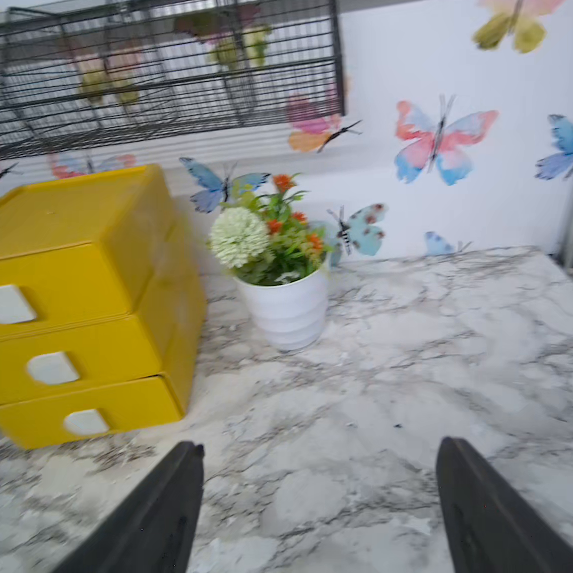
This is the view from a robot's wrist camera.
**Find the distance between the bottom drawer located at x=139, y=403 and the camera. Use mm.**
The distance from the camera to the bottom drawer located at x=139, y=403 is 369 mm.

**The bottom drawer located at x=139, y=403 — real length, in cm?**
The overall length of the bottom drawer located at x=139, y=403 works out to 18.2 cm.

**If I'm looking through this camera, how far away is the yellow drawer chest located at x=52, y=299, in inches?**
Measured from the camera, the yellow drawer chest located at x=52, y=299 is 11.8 in away.

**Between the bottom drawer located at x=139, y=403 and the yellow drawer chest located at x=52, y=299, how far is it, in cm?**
From the yellow drawer chest located at x=52, y=299 to the bottom drawer located at x=139, y=403 it is 13.9 cm.

